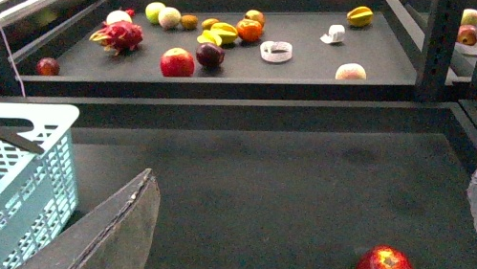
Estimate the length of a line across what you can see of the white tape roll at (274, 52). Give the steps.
True size ≈ 9.5 cm
Edge pixels: (261, 52), (292, 52)
Size in pixels = 292 - 261 = 31 px
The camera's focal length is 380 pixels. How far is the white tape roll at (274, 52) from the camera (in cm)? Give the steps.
Depth = focal length * true size / size in pixels = 380 * 9.5 / 31 = 116.5 cm
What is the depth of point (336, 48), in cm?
125.1
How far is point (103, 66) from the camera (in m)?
1.144
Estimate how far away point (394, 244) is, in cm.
59.7
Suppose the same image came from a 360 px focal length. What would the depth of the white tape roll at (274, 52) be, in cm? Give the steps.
Depth = focal length * true size / size in pixels = 360 * 9.5 / 31 = 110.3 cm
